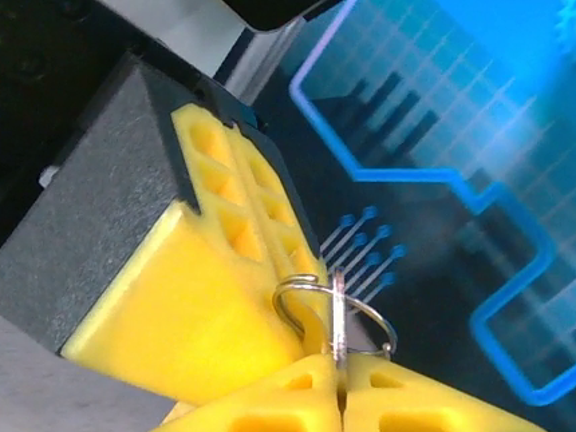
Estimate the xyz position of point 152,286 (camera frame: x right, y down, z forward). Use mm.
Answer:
(-22, 12, 89)

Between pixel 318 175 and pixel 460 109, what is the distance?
25.8 cm

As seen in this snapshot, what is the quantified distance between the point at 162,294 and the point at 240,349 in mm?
17

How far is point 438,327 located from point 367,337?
0.12 m

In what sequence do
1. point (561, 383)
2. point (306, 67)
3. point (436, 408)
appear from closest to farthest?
1. point (436, 408)
2. point (561, 383)
3. point (306, 67)

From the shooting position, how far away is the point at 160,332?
0.302 feet

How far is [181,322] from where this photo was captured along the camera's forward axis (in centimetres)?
9.2

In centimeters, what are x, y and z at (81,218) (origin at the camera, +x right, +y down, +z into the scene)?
(-3.8, 0.0, 10.0)

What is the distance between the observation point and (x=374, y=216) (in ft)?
2.50

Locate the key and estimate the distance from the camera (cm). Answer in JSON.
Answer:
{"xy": [336, 320], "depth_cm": 8.5}

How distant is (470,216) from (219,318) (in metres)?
0.62

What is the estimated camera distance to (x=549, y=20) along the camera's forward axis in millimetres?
586

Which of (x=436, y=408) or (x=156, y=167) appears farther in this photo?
(x=156, y=167)

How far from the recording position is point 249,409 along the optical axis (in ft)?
0.24

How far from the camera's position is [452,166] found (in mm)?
677

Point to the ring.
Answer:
[383,324]

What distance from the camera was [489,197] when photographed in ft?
2.10

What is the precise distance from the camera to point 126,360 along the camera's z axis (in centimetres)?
9.4

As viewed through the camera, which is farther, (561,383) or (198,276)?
(561,383)
